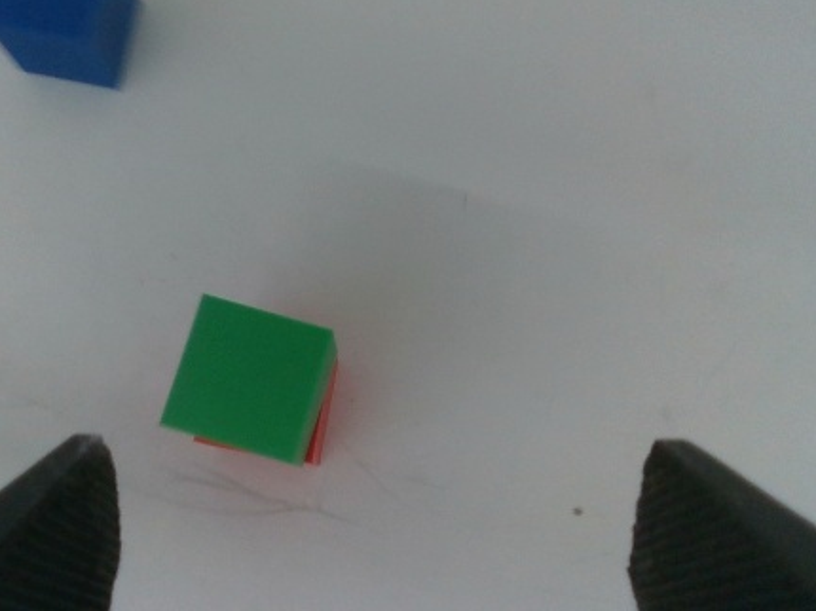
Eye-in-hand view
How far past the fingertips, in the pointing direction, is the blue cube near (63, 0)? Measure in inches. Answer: 13
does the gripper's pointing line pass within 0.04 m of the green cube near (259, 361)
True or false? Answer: False
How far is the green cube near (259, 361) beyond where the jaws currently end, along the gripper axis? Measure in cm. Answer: 18
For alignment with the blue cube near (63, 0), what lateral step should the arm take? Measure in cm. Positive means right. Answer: -13
